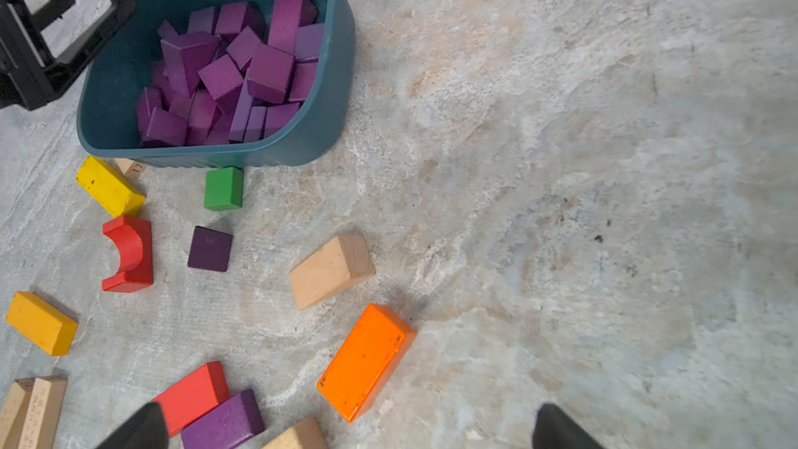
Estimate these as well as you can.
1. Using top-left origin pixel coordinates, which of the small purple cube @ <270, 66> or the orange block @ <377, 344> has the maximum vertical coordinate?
The orange block.
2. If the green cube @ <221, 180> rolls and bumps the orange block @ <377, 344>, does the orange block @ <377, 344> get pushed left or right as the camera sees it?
Right.
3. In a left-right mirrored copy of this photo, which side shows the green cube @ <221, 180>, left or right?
Right.
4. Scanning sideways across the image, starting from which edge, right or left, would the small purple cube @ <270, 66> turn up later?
Right.
